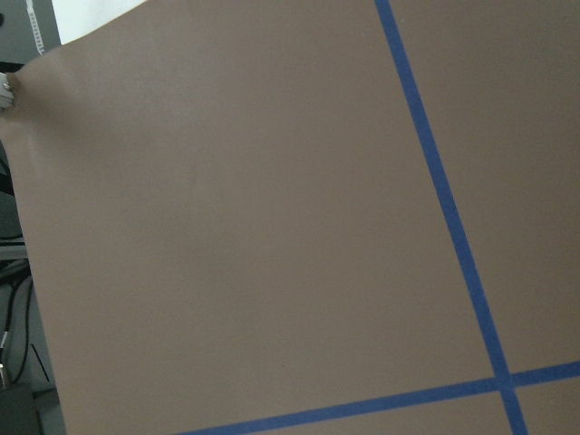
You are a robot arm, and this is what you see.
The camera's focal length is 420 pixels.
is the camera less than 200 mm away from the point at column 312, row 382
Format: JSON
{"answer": false}
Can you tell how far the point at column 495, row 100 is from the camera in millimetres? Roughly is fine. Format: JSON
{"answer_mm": 301}
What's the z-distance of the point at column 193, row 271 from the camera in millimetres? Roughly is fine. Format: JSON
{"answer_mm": 368}
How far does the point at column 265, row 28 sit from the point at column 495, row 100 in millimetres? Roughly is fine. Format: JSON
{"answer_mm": 188}
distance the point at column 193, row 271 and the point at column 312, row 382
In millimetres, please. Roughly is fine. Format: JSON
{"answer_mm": 137}
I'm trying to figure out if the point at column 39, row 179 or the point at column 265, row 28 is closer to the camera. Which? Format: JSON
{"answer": "point at column 265, row 28"}
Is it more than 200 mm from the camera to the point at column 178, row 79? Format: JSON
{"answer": true}
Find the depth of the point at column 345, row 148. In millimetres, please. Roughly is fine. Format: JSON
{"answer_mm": 330}
